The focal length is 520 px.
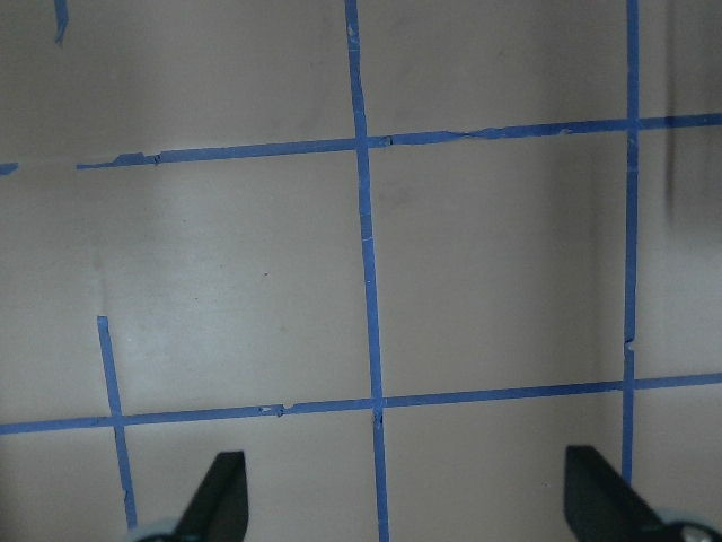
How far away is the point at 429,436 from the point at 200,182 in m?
0.317

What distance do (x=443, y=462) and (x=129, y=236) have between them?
1.186 feet

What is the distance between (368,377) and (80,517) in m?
0.317

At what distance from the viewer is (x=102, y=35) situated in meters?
0.442

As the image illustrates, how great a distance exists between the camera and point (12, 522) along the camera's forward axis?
513 mm

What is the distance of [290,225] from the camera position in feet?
1.539

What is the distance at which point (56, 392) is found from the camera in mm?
492

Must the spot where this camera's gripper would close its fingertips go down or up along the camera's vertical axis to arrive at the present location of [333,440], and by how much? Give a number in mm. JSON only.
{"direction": "down", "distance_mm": 105}

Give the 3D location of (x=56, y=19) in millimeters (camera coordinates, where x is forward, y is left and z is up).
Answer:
(440, 259, 212)

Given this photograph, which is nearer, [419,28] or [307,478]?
[419,28]

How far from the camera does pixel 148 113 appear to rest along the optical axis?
17.82 inches

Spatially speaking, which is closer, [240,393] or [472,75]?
[472,75]

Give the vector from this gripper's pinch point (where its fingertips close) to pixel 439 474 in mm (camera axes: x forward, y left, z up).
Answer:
(350, -62, -140)

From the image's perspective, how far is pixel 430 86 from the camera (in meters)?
0.451

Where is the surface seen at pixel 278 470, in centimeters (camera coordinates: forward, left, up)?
(50.7, 8.2, -19.2)

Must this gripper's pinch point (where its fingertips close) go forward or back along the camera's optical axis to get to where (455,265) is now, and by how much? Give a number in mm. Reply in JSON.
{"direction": "forward", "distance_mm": 317}

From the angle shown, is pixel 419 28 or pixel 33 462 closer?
pixel 419 28

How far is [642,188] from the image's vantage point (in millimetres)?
468

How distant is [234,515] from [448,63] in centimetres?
41.0

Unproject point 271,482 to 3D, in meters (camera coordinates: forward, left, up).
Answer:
(0.509, 0.089, -0.205)

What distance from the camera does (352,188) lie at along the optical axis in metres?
0.465

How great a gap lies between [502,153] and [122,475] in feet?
1.536

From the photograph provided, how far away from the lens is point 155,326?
0.483 m

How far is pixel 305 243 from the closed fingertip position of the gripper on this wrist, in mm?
329

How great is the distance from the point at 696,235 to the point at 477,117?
22.8 centimetres
